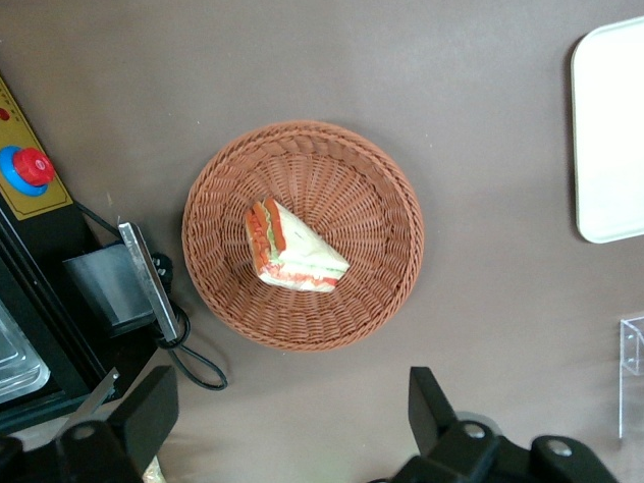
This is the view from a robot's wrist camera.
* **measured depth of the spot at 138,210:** 52.8 centimeters.
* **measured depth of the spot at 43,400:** 41.6 centimeters.
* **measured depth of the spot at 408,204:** 46.9 centimeters.
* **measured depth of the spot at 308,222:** 52.2 centimeters.
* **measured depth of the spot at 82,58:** 47.7 centimeters.
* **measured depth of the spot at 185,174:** 51.5 centimeters.
